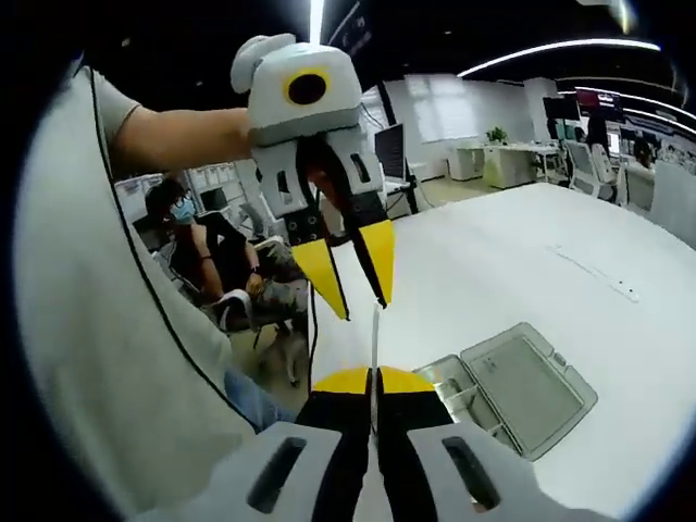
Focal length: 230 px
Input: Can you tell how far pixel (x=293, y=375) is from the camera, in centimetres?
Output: Pixel (x=293, y=375) sits about 117.2 cm away.
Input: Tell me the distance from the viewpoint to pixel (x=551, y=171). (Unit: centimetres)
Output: It's roughly 290.0 cm from the lens.
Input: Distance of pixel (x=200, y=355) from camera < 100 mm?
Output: No.
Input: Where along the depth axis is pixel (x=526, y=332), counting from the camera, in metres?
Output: About 0.249 m.
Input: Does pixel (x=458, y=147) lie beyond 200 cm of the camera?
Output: Yes.
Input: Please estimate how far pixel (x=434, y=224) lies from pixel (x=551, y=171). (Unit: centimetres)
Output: Somewhere around 416.6 cm.
